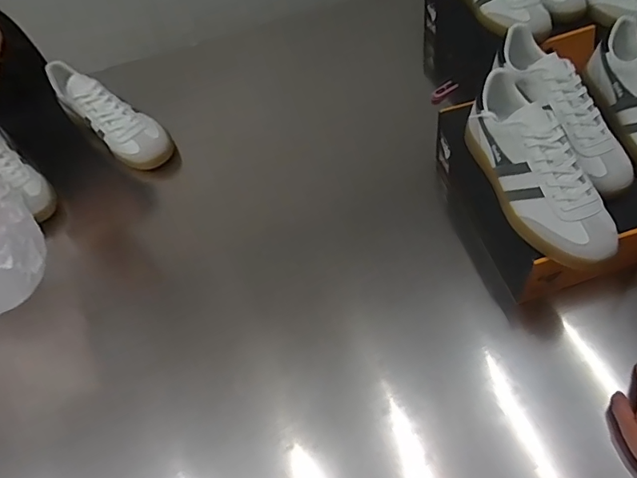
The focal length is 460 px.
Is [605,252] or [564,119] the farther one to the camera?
[564,119]

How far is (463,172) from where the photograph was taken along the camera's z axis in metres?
0.693

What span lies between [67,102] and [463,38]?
79.3cm

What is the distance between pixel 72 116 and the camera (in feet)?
3.271

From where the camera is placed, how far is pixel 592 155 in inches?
21.47

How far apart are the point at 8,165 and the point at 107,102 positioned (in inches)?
7.46

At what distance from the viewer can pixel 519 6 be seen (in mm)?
778

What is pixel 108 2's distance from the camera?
148.1 centimetres

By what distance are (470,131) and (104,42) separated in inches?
51.00

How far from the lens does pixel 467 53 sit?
957mm

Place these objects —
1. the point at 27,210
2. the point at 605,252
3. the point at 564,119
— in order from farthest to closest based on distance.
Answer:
1. the point at 27,210
2. the point at 564,119
3. the point at 605,252

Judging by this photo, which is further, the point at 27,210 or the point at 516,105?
the point at 27,210

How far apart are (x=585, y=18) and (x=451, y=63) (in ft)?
0.948

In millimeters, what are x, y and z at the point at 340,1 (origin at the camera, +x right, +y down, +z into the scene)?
(83, -692, 1364)

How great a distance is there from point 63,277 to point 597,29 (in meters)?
1.097

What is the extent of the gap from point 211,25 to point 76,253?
0.888 metres

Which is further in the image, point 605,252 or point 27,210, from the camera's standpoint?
point 27,210

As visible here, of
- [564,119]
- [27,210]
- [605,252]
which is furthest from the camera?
[27,210]

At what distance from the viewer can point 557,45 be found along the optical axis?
0.901m

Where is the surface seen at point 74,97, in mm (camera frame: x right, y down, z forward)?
(-424, -254, 931)

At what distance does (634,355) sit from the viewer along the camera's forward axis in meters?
1.459

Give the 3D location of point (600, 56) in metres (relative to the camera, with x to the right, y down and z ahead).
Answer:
(0.433, -0.279, 0.638)

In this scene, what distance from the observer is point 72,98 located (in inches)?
37.08
